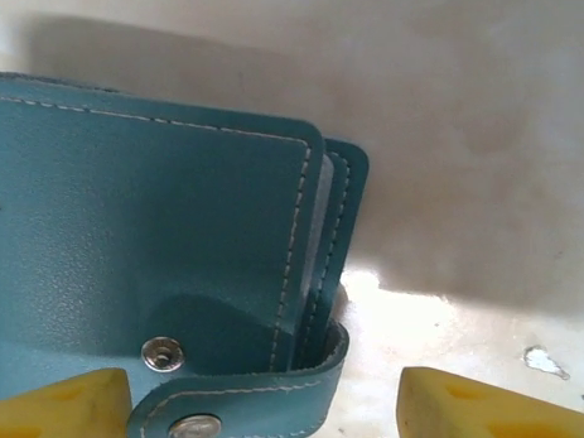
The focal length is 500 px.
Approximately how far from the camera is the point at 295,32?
3.81 inches

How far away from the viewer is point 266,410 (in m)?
0.094

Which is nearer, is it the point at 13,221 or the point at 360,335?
the point at 13,221

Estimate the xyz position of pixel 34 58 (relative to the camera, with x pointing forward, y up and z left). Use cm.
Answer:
(10.3, 3.5, 5.6)

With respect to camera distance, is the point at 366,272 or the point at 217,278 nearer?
the point at 217,278

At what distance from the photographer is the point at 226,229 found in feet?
0.297

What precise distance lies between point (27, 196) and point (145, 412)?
4.4 cm

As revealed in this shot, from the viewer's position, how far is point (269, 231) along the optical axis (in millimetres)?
91

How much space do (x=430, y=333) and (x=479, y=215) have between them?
0.031 m

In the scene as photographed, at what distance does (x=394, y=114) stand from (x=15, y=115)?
72 mm

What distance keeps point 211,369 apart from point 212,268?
0.022m

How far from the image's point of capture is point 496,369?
120 millimetres

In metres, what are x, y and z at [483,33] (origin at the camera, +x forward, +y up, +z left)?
(0.094, 0.035, -0.036)

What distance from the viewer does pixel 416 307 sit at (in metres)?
0.116

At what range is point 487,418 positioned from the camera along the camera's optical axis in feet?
0.238

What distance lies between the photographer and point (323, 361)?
0.356ft

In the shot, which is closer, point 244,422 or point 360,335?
point 244,422

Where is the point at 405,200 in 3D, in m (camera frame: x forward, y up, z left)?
(0.107, 0.004, -0.024)

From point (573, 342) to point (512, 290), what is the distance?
0.063 ft

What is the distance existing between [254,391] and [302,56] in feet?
0.214

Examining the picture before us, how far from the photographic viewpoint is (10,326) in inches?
3.84
